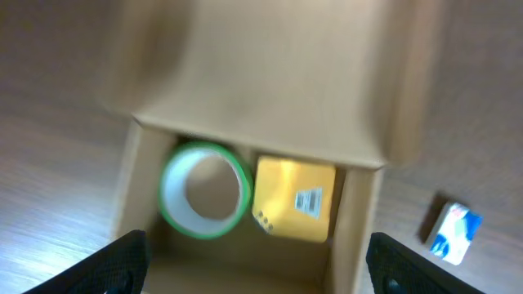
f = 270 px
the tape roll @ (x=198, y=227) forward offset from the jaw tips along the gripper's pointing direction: 132 millimetres
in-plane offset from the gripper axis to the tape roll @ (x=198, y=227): 60 millimetres to the left; 110 millimetres down
